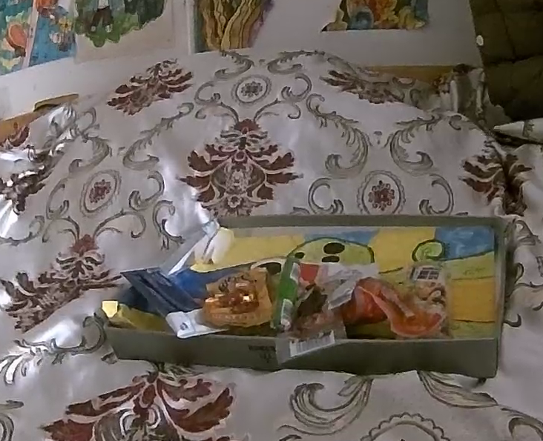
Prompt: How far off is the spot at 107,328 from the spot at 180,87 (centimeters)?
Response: ~54.3 cm

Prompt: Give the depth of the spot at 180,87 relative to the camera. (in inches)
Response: ~36.5 in

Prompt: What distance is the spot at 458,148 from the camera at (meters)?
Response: ~0.756 m

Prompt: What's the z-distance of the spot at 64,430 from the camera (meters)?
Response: ~0.368 m

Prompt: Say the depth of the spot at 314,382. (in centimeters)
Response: ~38.0 cm

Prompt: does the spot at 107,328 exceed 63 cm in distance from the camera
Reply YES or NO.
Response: NO

